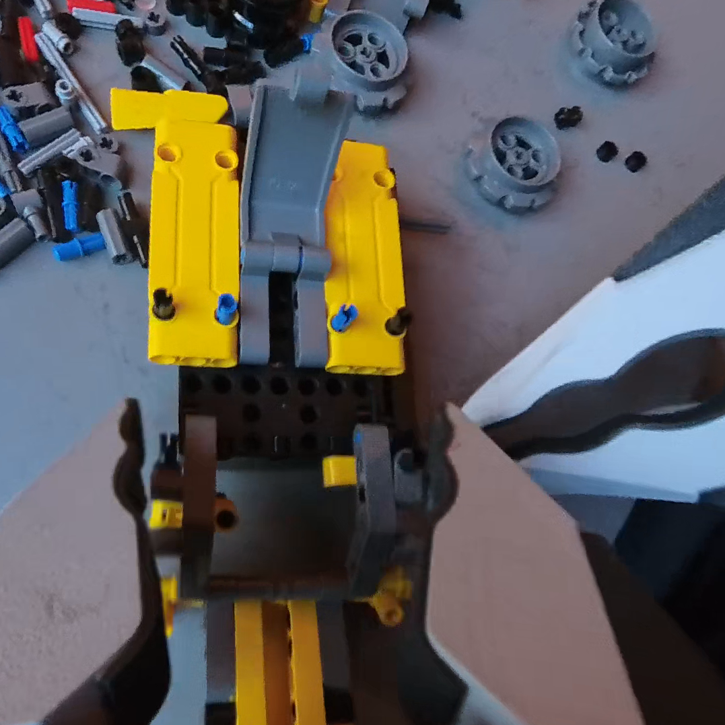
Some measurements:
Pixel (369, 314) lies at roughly 16.2 centimetres from the camera.
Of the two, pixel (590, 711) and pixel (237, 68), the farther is pixel (237, 68).
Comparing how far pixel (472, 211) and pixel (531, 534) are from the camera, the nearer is pixel (531, 534).
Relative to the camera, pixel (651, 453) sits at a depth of 15.7 centimetres.
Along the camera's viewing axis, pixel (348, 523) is 16.9 centimetres out.
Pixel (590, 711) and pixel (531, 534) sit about 3.0 centimetres from each other.
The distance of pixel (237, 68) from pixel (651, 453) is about 18.7 centimetres.
